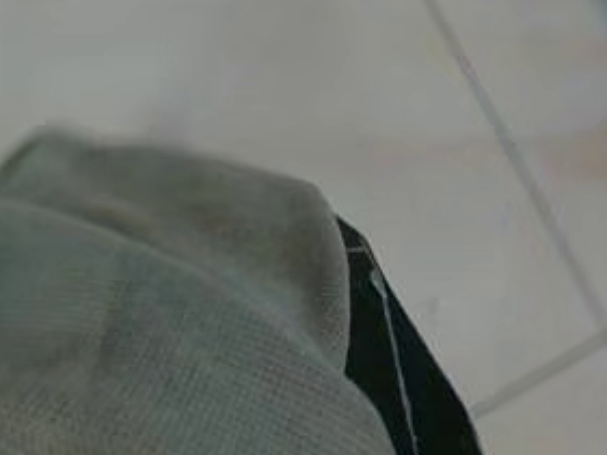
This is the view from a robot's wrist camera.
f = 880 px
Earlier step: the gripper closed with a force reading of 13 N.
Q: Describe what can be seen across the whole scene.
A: A greyish, textured fabric item with a folded edge fills the lower left. Beside it is a dark piece with a thin pale line running along it. Behind them is a pale tiled surface with darker joint lines.
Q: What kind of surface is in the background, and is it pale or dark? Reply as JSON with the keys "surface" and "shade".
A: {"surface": "tiles", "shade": "pale"}
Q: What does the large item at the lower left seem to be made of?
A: It seems to be made of a knitted or woven fabric.
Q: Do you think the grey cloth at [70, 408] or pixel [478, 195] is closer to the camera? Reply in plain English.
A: That would be the grey cloth at [70, 408].
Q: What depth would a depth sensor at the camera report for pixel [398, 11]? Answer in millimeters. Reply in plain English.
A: Approximately 922mm.
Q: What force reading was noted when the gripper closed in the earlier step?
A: 13 N
